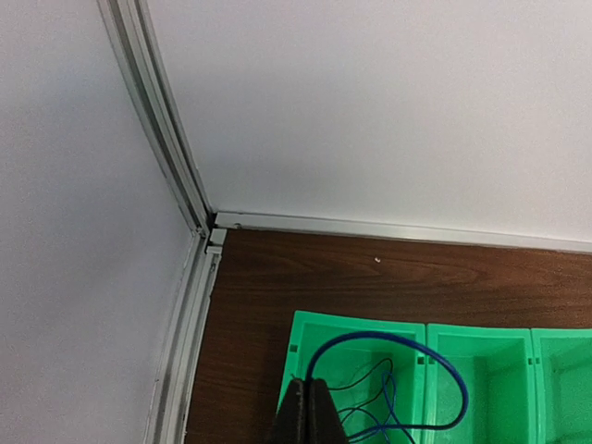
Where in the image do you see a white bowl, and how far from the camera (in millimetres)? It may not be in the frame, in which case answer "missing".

missing

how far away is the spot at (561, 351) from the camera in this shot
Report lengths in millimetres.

~270 millimetres

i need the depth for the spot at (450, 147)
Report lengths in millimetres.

~313 millimetres

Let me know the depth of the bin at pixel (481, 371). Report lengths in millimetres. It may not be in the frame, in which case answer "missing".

~298 millimetres

